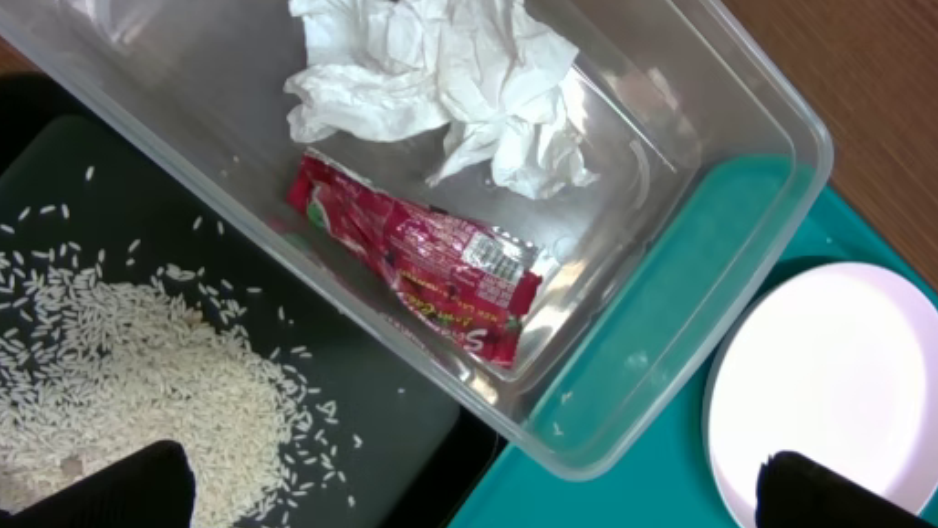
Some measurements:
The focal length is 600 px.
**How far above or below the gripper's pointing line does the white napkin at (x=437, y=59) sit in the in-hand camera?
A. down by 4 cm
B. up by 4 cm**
B. up by 4 cm

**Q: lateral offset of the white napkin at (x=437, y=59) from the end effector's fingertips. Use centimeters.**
Left by 2 cm.

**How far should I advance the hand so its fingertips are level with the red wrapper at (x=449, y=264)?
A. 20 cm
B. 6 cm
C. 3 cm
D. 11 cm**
A. 20 cm

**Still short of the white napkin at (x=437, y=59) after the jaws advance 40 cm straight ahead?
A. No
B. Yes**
A. No

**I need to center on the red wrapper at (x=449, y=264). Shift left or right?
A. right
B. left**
B. left

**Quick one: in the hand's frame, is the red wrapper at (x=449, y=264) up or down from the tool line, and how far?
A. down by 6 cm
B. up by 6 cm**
A. down by 6 cm

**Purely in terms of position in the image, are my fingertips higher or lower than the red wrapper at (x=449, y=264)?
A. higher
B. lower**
B. lower

